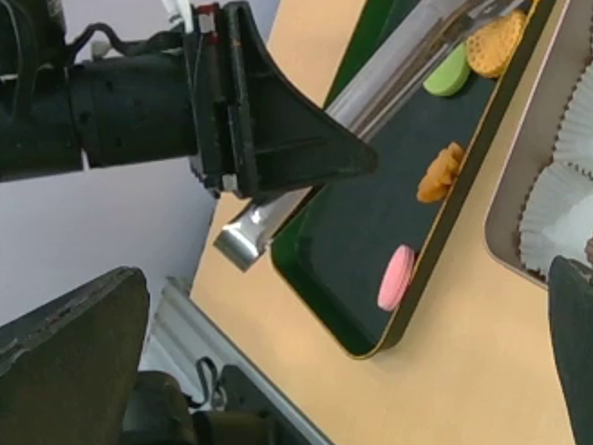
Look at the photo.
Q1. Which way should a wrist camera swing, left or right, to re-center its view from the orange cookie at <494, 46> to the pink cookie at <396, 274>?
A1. left

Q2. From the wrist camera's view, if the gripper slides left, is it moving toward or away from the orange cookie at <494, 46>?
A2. away from

